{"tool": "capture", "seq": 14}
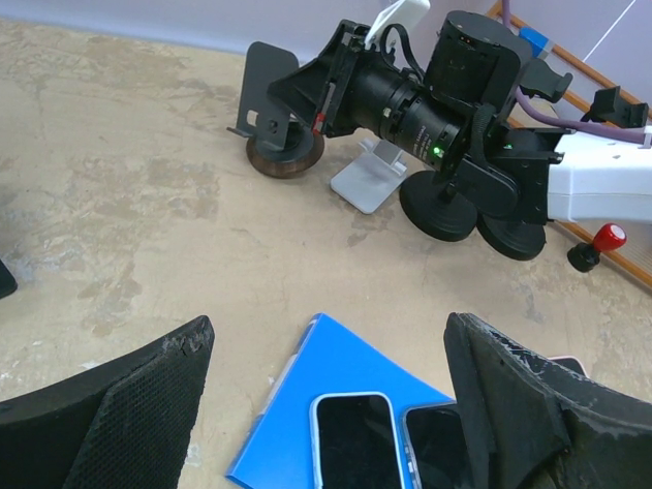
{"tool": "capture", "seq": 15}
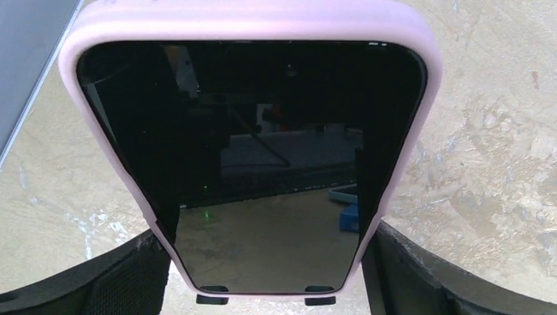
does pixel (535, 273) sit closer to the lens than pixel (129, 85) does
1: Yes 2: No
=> 2
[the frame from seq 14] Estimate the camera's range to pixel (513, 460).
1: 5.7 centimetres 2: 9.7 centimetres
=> 2
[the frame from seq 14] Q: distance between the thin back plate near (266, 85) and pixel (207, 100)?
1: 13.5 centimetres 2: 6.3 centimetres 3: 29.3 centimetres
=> 1
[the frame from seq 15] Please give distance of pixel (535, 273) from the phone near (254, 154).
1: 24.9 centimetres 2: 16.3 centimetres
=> 1
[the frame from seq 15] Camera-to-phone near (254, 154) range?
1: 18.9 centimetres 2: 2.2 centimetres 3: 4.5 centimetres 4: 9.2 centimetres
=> 4
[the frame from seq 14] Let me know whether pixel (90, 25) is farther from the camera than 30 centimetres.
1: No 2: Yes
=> 2
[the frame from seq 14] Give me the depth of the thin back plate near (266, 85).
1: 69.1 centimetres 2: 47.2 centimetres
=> 2
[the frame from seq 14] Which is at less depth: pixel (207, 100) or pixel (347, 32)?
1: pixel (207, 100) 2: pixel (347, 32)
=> 2
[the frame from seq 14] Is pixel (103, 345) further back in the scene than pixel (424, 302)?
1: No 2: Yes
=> 1
